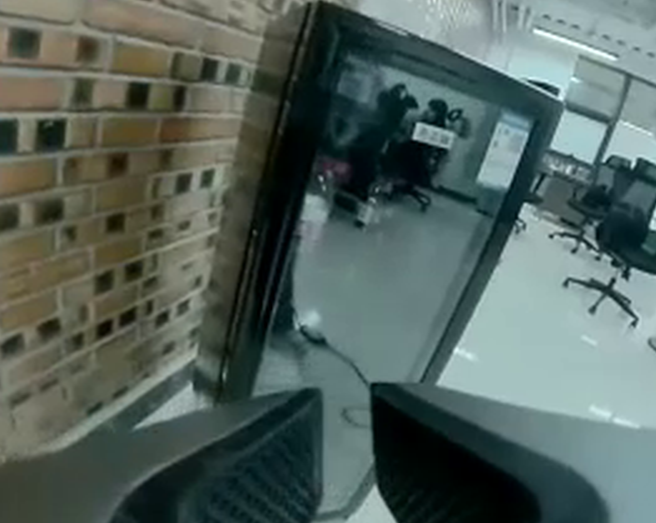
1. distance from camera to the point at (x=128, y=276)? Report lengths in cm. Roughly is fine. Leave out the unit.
73
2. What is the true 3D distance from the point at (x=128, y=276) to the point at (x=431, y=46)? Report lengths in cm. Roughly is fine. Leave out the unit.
70
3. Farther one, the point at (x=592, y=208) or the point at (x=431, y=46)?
point at (x=592, y=208)
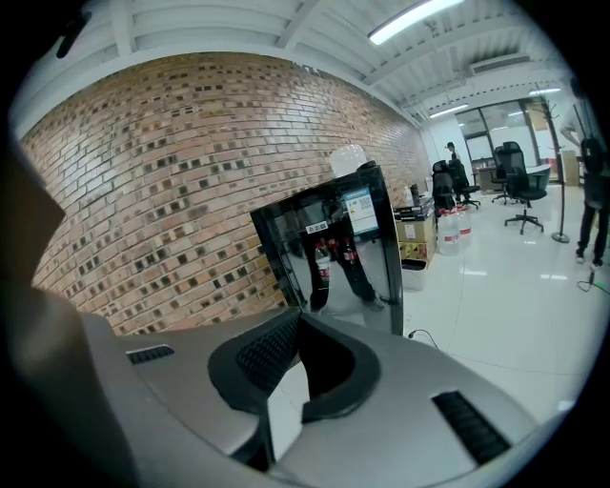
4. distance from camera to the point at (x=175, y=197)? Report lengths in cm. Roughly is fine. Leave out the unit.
54
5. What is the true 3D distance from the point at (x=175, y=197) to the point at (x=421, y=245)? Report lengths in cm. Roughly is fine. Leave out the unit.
198
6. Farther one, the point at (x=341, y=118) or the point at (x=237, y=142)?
point at (x=341, y=118)
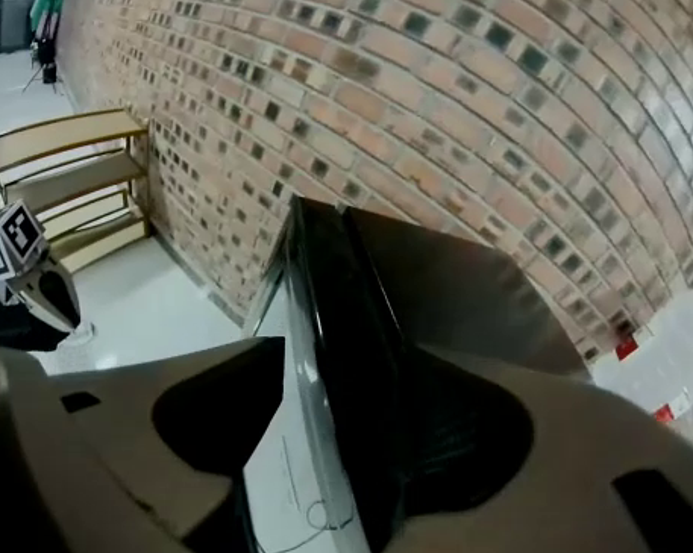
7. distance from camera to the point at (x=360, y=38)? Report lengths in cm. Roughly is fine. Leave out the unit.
29
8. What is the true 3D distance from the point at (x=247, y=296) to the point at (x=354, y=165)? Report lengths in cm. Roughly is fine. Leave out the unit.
74
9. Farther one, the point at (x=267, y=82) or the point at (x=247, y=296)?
point at (x=247, y=296)
